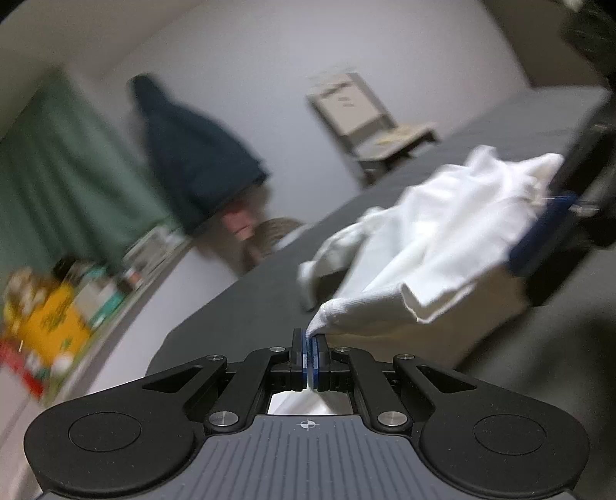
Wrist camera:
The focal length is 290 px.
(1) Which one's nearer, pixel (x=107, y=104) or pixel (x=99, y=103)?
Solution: Pixel (x=99, y=103) is closest.
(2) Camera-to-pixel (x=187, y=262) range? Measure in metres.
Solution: Close to 1.34 m.
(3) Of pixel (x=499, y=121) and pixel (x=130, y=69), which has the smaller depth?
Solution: Pixel (x=499, y=121) is closer to the camera.
